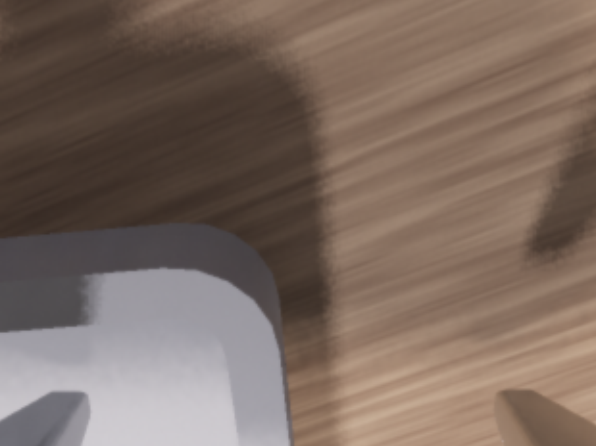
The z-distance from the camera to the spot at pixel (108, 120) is 11 cm.
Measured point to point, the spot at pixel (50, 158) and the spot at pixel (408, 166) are 6 cm apart.
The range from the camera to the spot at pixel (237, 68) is 11 cm.
